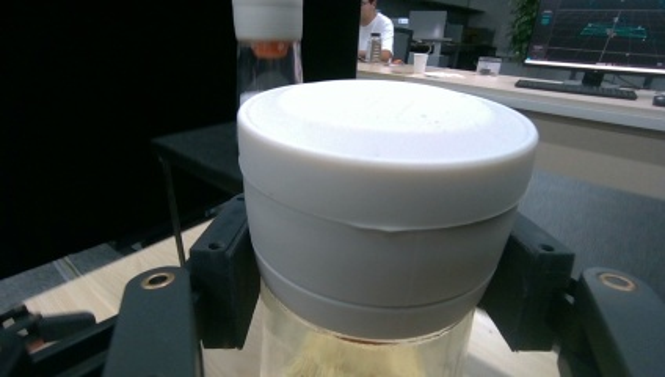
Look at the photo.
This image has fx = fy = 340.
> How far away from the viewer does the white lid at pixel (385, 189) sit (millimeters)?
Estimated at 48 mm.
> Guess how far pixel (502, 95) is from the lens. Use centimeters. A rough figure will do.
About 148 cm from the camera.
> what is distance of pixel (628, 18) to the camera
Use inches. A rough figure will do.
Depth: 63 in.
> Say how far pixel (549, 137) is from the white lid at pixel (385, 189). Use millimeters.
roughly 1646 mm
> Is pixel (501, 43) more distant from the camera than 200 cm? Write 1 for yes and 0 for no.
1
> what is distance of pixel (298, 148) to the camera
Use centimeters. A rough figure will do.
Roughly 5 cm from the viewpoint.
